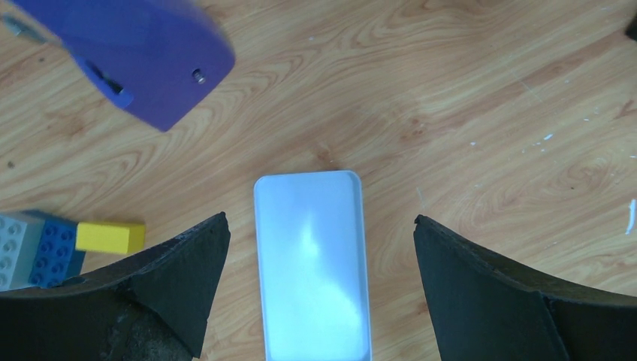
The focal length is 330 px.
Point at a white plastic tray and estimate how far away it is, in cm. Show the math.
Location: (308, 203)
Edge pixels: (259, 271), (365, 265)
Apparent span = √((365 − 259)² + (271 − 265)²) = 106 px
Real span ≈ 10.2 cm
Distance from the camera = focal length × real span / apparent span = 330 × 10.2 / 106 = 31.8 cm
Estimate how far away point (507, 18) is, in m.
0.303
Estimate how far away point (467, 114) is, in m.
0.306
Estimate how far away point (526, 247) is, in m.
0.305
